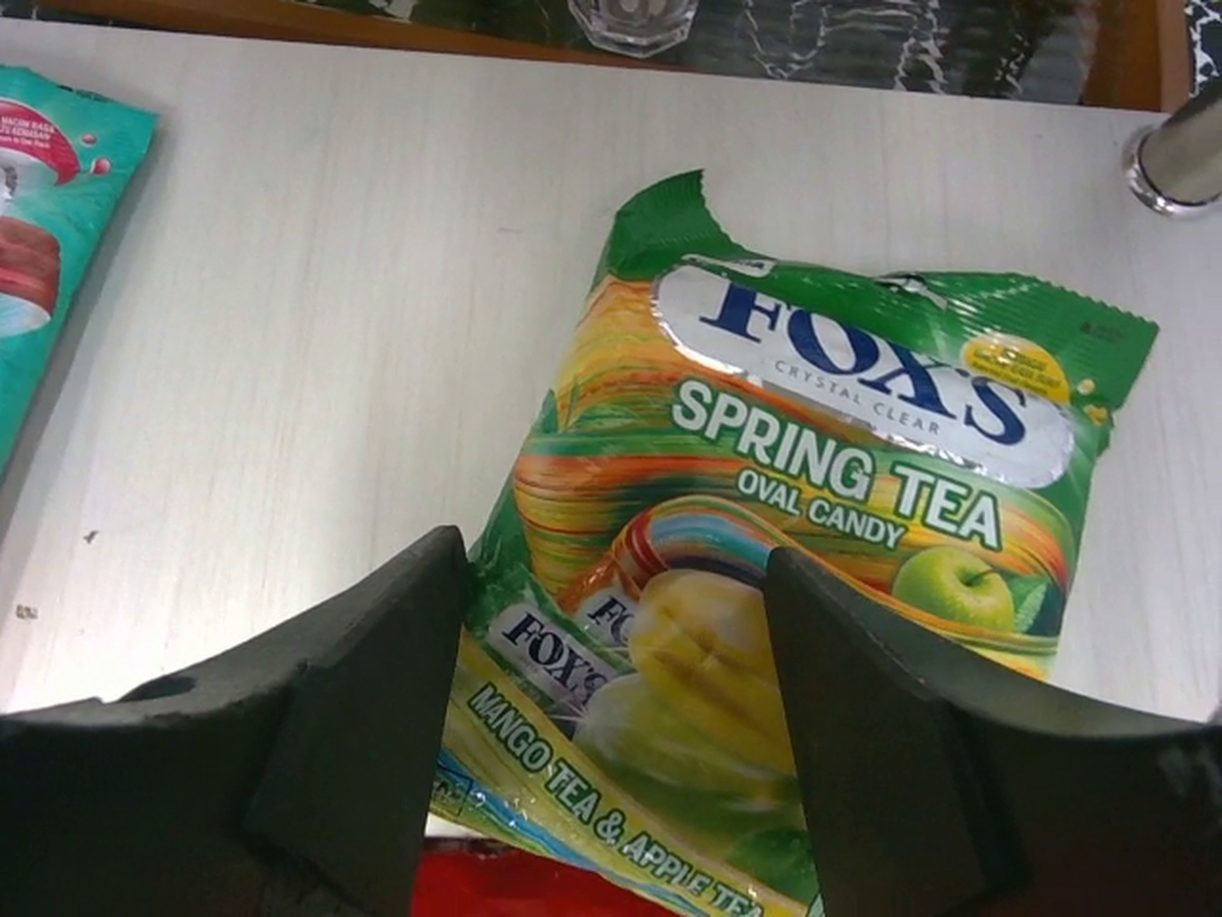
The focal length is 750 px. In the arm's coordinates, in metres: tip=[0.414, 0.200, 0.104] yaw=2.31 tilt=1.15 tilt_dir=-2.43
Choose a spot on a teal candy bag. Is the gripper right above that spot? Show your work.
Teal candy bag: pixel (73, 144)
Where the gripper would land: (609, 563)
Gap right in the picture ~ -0.129 m
Gap up in the picture ~ 0.104 m
Picture right, in the arm's axes = (cos(yaw), sin(yaw)) = (cos(2.31), sin(2.31)) = (-0.674, 0.739)
Picture up, in the arm's axes = (-sin(yaw), cos(yaw)) = (-0.739, -0.674)
Move = gap right * picture right + gap up * picture up = -0.129 * (-0.674, 0.739) + 0.104 * (-0.739, -0.674) = (0.010, -0.165) m
Goal = tip + move = (0.414, 0.200) + (0.010, -0.165) = (0.424, 0.035) m
Length of the move = sqrt(0.010**2 + (-0.165)**2) = 0.165 m
Lined up (within 0.02 m)? 0.165 >= 0.02, so no
